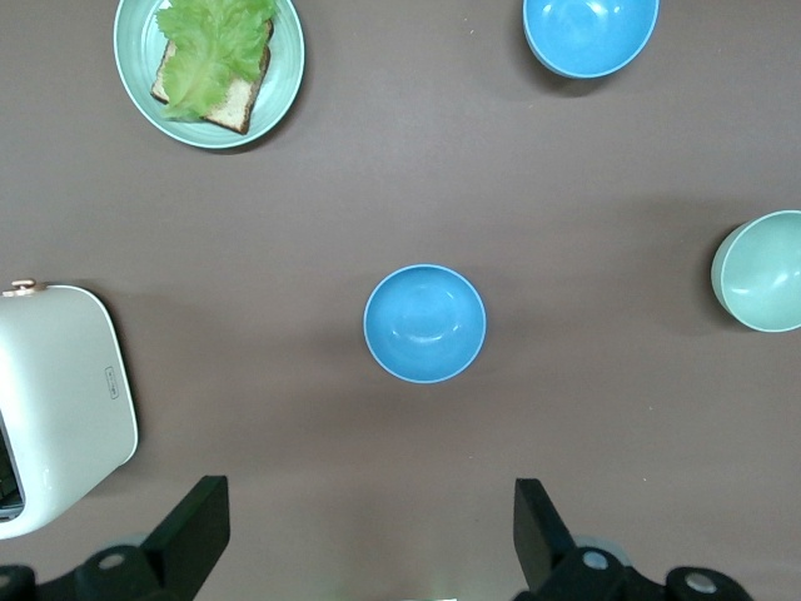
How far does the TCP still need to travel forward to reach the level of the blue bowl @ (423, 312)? 40.7 centimeters
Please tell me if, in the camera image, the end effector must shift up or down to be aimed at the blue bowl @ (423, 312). up
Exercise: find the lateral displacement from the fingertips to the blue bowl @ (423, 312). right 3.2 centimeters
